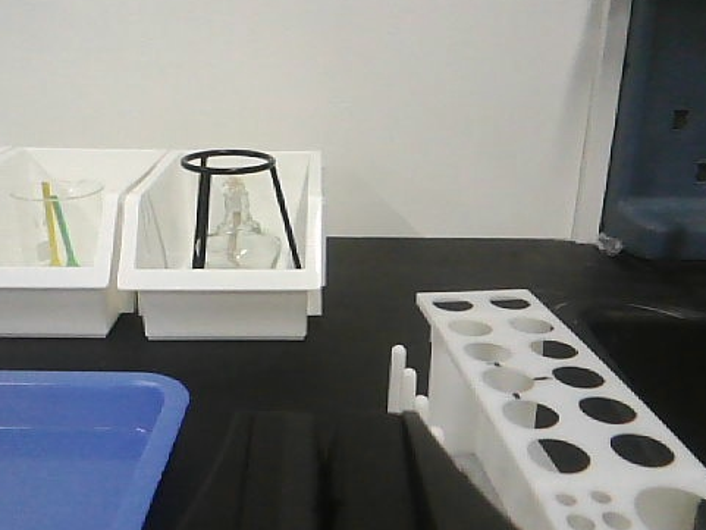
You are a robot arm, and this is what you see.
### what is distance of pixel 323,3 to the camera
Give it in cm. Tell me briefly.
I'd say 75.9 cm.

### Hey, which is nearer the camera, pixel 444,2 or pixel 235,482? Tell me briefly.
Pixel 235,482 is closer to the camera.

### Tell me the distance from the viewpoint to pixel 602,451. Give it in cm. Tell me briefly.
Maybe 29.1 cm.

### Out of pixel 507,159 and pixel 100,469, which one is the farther away? Tell me briefly.
Farther: pixel 507,159

### Estimate the distance between the camera and pixel 0,118. Give it in cm. Tell me briefly.
It's about 79.5 cm away.

### How far apart are pixel 507,159 and pixel 0,118 in real space, point to point, in cm? Tell me briefly.
Roughly 56.1 cm.

